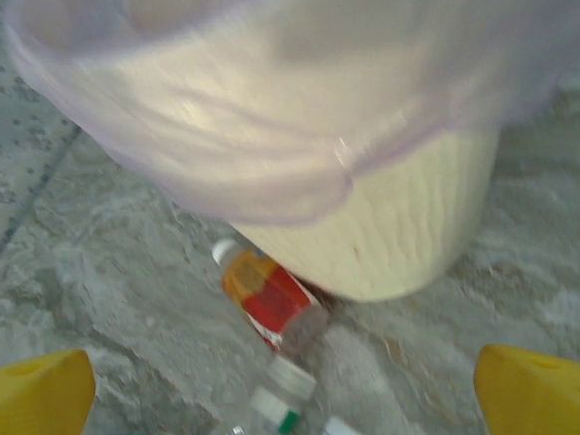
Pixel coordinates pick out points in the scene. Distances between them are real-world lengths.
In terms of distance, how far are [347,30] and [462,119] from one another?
0.229 ft

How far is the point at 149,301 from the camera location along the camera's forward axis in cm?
45.2

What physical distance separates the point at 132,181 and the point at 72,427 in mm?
537

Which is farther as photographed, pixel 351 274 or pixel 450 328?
pixel 450 328

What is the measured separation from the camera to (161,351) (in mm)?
412

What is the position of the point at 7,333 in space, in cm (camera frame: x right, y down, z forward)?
(-38.5, 15.8, 51.3)

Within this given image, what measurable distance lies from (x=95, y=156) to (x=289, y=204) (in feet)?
1.926

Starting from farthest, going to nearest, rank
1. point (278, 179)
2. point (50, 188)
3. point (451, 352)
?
point (50, 188) → point (451, 352) → point (278, 179)

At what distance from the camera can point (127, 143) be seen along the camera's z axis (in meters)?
0.157

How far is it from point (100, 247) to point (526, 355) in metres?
0.544

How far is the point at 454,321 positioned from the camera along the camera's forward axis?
0.325 m

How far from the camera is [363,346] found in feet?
1.120

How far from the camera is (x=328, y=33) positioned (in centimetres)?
11.1

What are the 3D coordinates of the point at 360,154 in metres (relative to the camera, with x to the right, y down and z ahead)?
(0.027, -0.024, 0.151)

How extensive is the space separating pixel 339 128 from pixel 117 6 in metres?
0.218

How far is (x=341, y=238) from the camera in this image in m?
0.233

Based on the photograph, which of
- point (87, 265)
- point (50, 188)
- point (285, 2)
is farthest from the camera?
point (50, 188)

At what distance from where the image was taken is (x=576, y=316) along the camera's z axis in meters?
0.296

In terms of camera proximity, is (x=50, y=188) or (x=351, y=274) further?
(x=50, y=188)

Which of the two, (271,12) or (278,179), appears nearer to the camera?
(271,12)

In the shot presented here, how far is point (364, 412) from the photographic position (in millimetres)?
315

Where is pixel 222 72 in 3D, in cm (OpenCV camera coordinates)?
(-2.0, -4.4, 11.8)

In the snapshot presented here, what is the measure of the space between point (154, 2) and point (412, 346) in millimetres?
342
